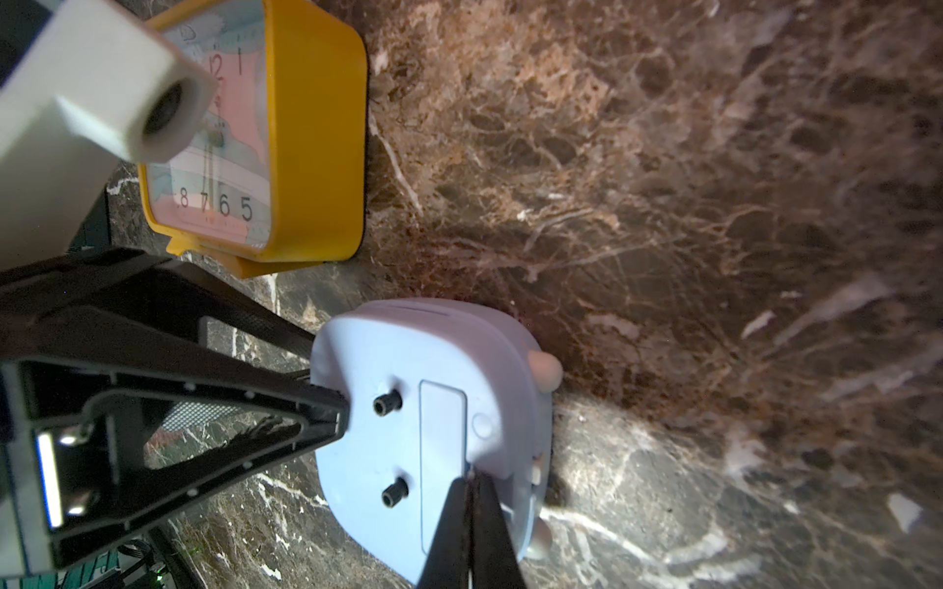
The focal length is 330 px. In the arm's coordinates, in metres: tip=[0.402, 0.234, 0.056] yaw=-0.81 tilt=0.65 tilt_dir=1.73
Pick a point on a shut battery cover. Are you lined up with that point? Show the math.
Shut battery cover: pixel (440, 460)
Going straight down, the gripper lands at: (492, 466)
Offset right in the picture ~ -0.017 m
Offset up in the picture ~ 0.000 m
Picture right, in the arm's axes = (cos(yaw), sin(yaw)) = (cos(-0.81), sin(-0.81)) = (0.689, -0.724)
Picture up, in the arm's axes = (-sin(yaw), cos(yaw)) = (0.724, 0.689)
Move = offset right * picture right + offset up * picture up = -0.017 * (0.689, -0.724) + 0.000 * (0.724, 0.689) = (-0.012, 0.012) m
Target = tip + move = (0.402, 0.234) + (-0.012, 0.012) = (0.390, 0.246) m
Length of the move = sqrt((-0.012)**2 + 0.012**2) = 0.017 m
Lined up (within 0.02 m)? 0.017 < 0.02, so yes
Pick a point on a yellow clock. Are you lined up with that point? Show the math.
Yellow clock: pixel (315, 128)
Going straight down, the gripper lands at: (492, 466)
Offset right in the picture ~ -0.078 m
Offset up in the picture ~ 0.110 m
Picture right, in the arm's axes = (cos(yaw), sin(yaw)) = (cos(-0.81), sin(-0.81)) = (0.689, -0.724)
Picture up, in the arm's axes = (-sin(yaw), cos(yaw)) = (0.724, 0.689)
Move = offset right * picture right + offset up * picture up = -0.078 * (0.689, -0.724) + 0.110 * (0.724, 0.689) = (0.026, 0.132) m
Target = tip + move = (0.402, 0.234) + (0.026, 0.132) = (0.428, 0.366) m
Length of the move = sqrt(0.026**2 + 0.132**2) = 0.135 m
Lined up (within 0.02 m)? 0.135 >= 0.02, so no
